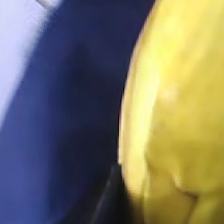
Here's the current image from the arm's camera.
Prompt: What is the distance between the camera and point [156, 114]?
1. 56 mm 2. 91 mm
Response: 2. 91 mm

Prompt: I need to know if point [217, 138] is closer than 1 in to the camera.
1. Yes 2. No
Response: 2. No

